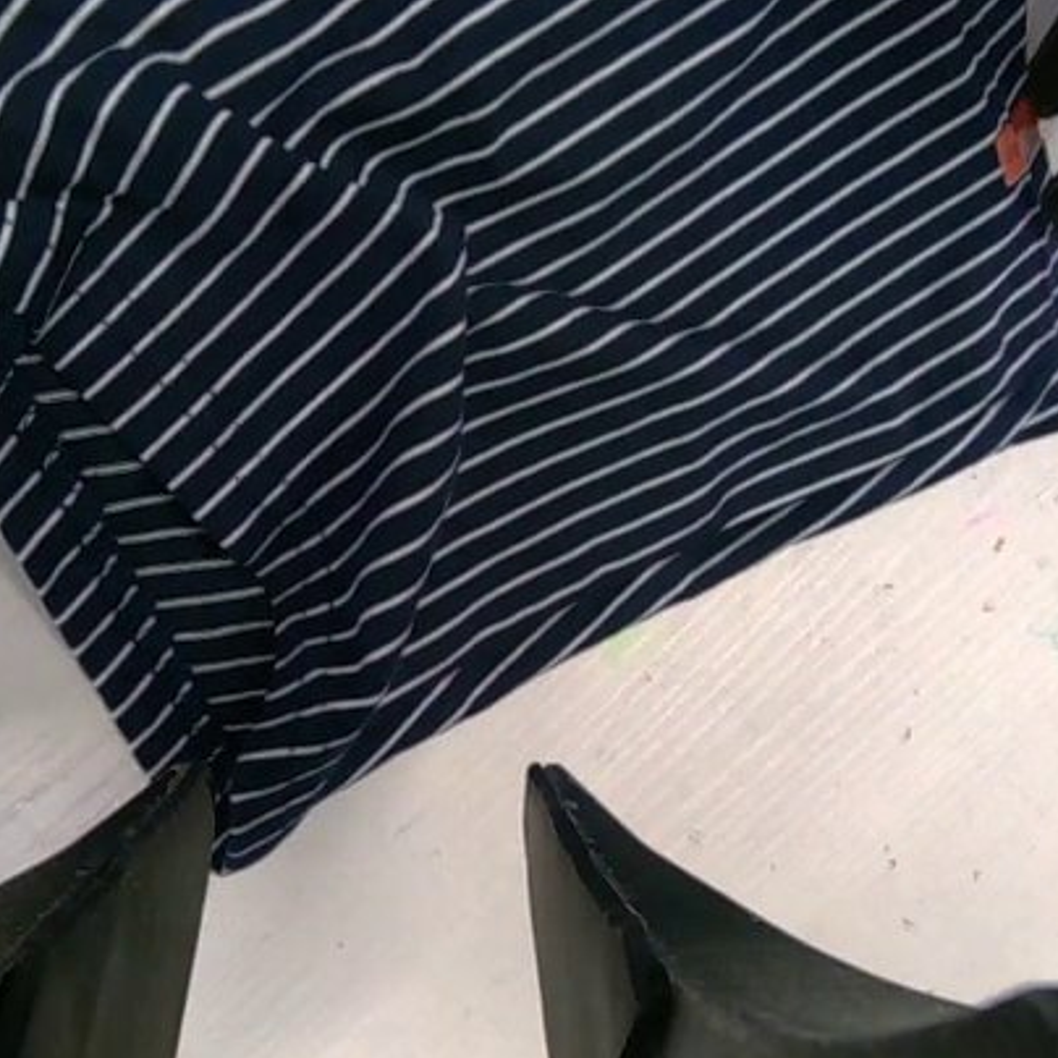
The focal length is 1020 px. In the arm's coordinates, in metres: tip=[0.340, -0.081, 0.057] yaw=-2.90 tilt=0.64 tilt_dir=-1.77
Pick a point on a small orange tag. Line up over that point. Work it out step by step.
Small orange tag: pixel (1020, 137)
Going straight down, the gripper lands at: (318, 699)
Error right in the image ≈ 0.145 m
Error up in the image ≈ 0.101 m
Image right, in the arm's axes = (cos(yaw), sin(yaw)) = (cos(-2.90), sin(-2.90)) = (-0.971, -0.239)
Image up, in the arm's axes = (-sin(yaw), cos(yaw)) = (0.239, -0.971)
Move = error right × image right + error up × image up = 0.145 × (-0.971, -0.239) + 0.101 × (0.239, -0.971) = (-0.117, -0.133) m
Goal = tip + move = (0.340, -0.081) + (-0.117, -0.133) = (0.223, -0.214) m
Distance to move = √((-0.117)² + (-0.133)²) = 0.177 m
Lined up before the move (within 0.02 m)? 0.177 ≥ 0.02, so no
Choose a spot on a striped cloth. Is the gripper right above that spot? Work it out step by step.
Striped cloth: pixel (396, 328)
Going straight down, the gripper lands at: (318, 699)
Error right in the image ≈ 0.014 m
Error up in the image ≈ 0.062 m
Image right, in the arm's axes = (cos(yaw), sin(yaw)) = (cos(-2.90), sin(-2.90)) = (-0.971, -0.239)
Image up, in the arm's axes = (-sin(yaw), cos(yaw)) = (0.239, -0.971)
Move = error right × image right + error up × image up = 0.014 × (-0.971, -0.239) + 0.062 × (0.239, -0.971) = (0.001, -0.064) m
Goal = tip + move = (0.340, -0.081) + (0.001, -0.064) = (0.341, -0.145) m
Distance to move = √(0.001² + (-0.064)²) = 0.064 m
Lined up (within 0.02 m)? 0.064 ≥ 0.02, so no
